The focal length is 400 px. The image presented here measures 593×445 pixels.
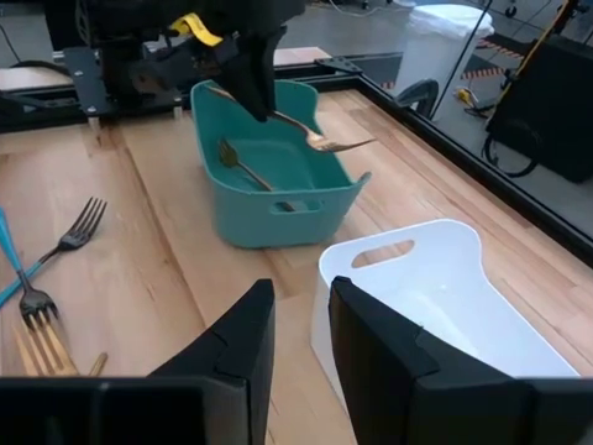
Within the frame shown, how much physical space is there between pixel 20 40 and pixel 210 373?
10.418 feet

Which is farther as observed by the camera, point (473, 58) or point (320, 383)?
point (473, 58)

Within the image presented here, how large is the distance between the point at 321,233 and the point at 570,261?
0.27 metres

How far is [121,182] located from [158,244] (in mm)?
101

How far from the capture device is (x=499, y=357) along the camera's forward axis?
1.025 ft

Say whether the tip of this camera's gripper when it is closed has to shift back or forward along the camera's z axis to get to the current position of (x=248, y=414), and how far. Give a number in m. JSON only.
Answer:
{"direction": "back", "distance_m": 0.048}

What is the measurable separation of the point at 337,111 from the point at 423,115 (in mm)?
123

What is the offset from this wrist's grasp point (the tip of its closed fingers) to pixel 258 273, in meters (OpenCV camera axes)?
(-0.036, 0.027, 0.245)

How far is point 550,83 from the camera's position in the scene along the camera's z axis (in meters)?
2.08

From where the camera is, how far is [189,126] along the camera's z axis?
0.51m

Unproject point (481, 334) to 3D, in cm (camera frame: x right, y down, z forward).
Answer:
(14.3, 8.7, 32.3)

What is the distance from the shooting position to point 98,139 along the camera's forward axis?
46.3cm

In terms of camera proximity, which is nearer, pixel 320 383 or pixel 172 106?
pixel 320 383

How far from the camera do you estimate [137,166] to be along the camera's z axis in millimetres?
438

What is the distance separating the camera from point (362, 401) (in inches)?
3.32

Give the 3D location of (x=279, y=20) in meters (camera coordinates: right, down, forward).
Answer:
(-0.012, -0.146, 0.290)

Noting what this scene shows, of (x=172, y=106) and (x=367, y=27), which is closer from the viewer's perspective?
(x=172, y=106)

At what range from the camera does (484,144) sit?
2.30 metres

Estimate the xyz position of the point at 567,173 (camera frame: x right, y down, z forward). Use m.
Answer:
(1.424, -0.257, 2.213)

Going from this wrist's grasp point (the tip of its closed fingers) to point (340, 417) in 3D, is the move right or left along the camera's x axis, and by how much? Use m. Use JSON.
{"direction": "right", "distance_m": 0.027}

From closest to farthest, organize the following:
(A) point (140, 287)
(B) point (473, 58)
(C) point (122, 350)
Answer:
(C) point (122, 350) < (A) point (140, 287) < (B) point (473, 58)

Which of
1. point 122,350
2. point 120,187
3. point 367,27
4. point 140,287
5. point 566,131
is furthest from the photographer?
point 367,27

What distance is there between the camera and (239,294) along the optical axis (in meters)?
0.33

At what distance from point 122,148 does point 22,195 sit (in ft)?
0.40

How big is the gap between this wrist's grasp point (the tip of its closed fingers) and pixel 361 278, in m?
0.21

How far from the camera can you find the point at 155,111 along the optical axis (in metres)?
0.51

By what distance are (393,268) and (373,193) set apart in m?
0.16
